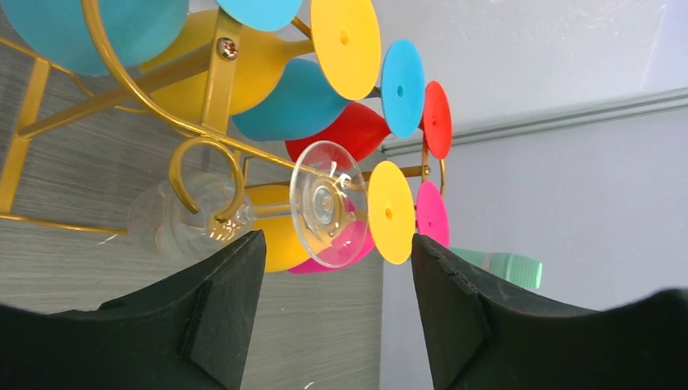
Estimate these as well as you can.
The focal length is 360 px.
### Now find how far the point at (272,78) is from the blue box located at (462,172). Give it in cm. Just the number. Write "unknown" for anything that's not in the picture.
unknown

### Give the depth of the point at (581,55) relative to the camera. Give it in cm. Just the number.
61

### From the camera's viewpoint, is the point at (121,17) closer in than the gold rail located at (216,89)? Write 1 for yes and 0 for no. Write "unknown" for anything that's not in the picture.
0

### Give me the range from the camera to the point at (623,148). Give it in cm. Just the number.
75

